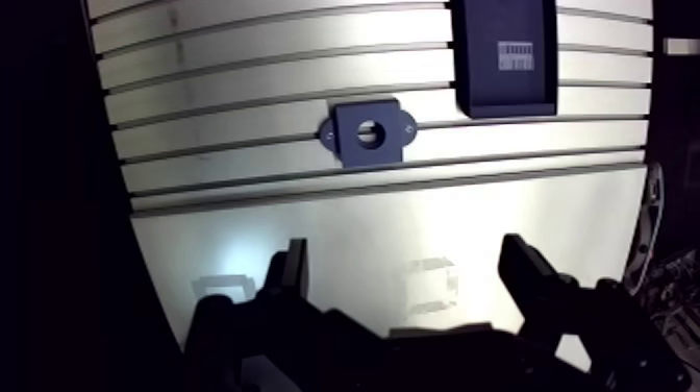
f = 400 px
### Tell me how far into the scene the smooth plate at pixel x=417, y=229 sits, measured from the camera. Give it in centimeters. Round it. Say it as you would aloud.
fifty-three centimetres

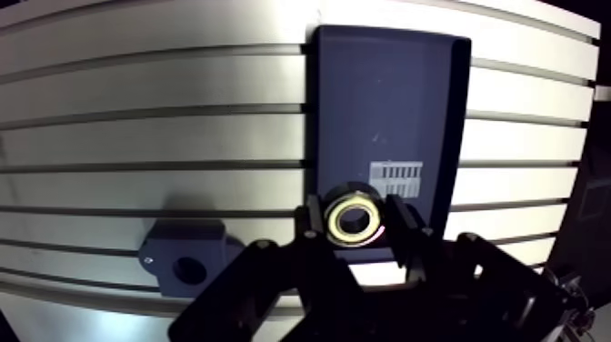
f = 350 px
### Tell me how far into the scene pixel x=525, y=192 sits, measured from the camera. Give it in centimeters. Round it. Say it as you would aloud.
thirty-three centimetres

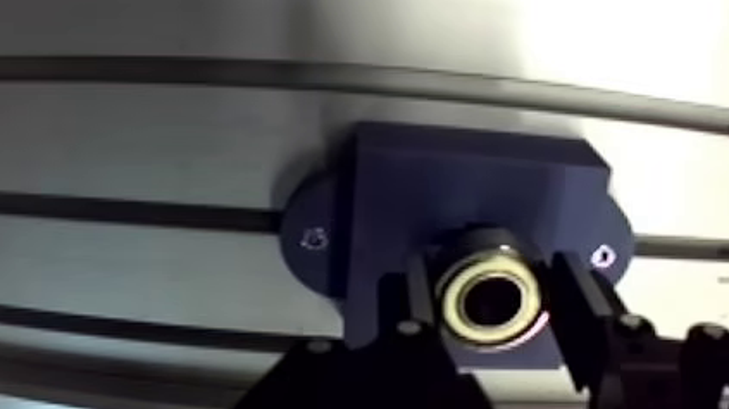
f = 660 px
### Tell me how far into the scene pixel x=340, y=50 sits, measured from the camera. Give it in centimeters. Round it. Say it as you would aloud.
nineteen centimetres

